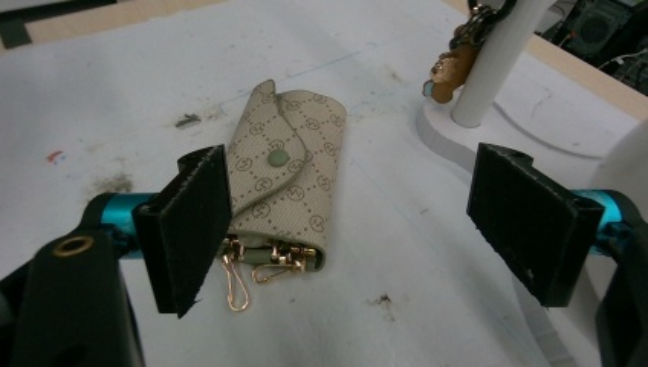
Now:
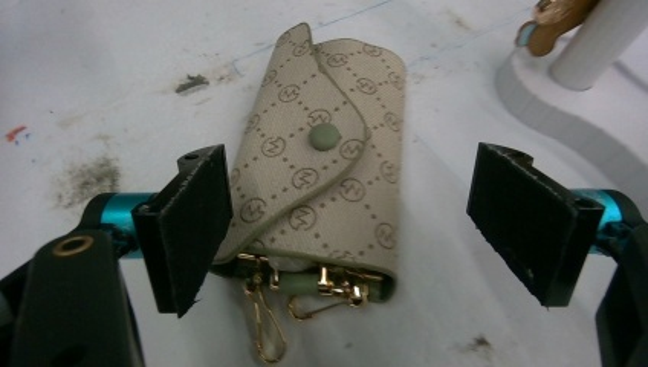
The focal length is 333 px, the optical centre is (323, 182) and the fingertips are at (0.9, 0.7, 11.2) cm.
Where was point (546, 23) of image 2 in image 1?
[440, 82]
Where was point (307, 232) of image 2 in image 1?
[263, 219]
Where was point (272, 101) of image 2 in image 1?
[245, 134]
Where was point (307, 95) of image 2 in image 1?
[269, 130]
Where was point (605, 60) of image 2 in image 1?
[481, 107]
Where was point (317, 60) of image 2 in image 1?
[278, 106]
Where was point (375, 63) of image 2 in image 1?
[320, 108]
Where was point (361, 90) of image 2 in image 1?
[308, 127]
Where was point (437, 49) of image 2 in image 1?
[375, 96]
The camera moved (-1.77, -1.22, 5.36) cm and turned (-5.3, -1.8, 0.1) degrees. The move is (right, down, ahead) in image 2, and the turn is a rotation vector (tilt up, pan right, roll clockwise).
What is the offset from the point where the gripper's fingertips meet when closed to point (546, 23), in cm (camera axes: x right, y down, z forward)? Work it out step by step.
In image 1: (440, 82)
Lens distortion: small
With the camera's turn undone = (440, 82) rotated by (5.3, 1.8, -0.1) degrees = (456, 46)
Parallax in x = 456 - 546 = -90 px
Pixels from centre = 456 - 323 = 133 px
Depth = (focal length * move right - pixels from centre * move ahead) / parallax = (333 * (-1.77) - 133 * 5.36) / (-90) = (-589.41 - 712.88) / (-90) = -1302.29 / (-90) = 14.5 cm
Right of the camera = (x - centre x) * depth / focal length = (546 - 323) * 14.5 / 333 = 9.7 cm
Down from the camera = (y - centre y) * depth / focal length = (23 - 182) * 14.5 / 333 = -6.9 cm
From the fingertips = (right, down, depth) - fingertips = (9.7, -6.9, 14.5) - (0.9, 0.7, 11.2) = (8.8, -7.6, 3.3) cm
Between the fingers? no
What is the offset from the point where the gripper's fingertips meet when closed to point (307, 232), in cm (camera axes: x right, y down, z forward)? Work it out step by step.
In image 1: (263, 219)
Lens distortion: small
With the camera's turn undone = (263, 219) rotated by (5.3, 1.8, -0.1) degrees = (274, 188)
Parallax in y = 188 - 232 = -44 px
Pixels from centre = 188 - 182 = 6 px
Depth = (focal length * move down - pixels from centre * move ahead) / parallax = (333 * (-1.22) - 6 * 5.36) / (-44) = (-406.26 - 32.16) / (-44) = -438.42 / (-44) = 10.0 cm
Right of the camera = (x - centre x) * depth / focal length = (307 - 323) * 10.0 / 333 = -0.5 cm
Down from the camera = (y - centre y) * depth / focal length = (232 - 182) * 10.0 / 333 = 1.5 cm
From the fingertips = (right, down, depth) - fingertips = (-0.5, 1.5, 10.0) - (0.9, 0.7, 11.2) = (-1.4, 0.8, -1.2) cm
Between the fingers? yes
